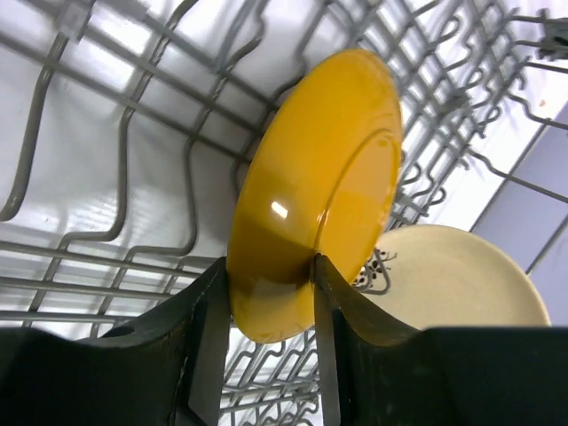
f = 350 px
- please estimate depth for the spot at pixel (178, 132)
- approximately 160mm
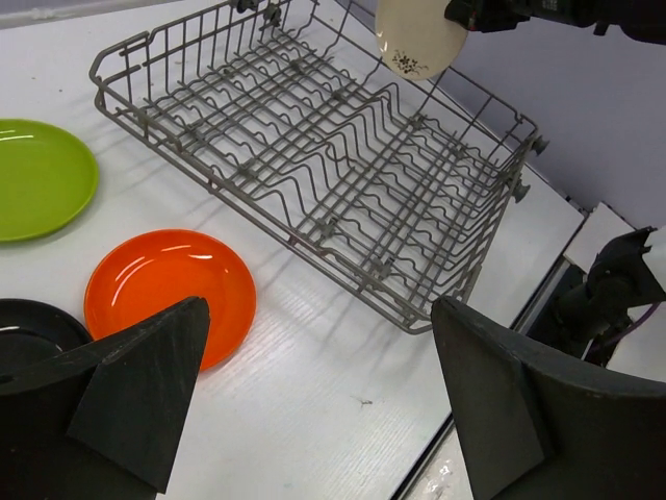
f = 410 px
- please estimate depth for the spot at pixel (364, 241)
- approximately 506mm
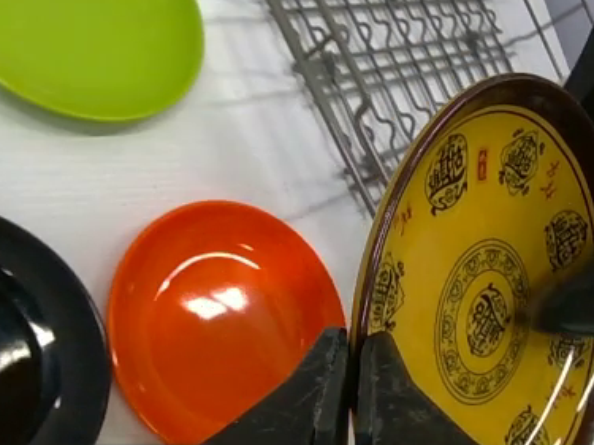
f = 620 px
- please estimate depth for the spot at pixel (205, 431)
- approximately 84mm
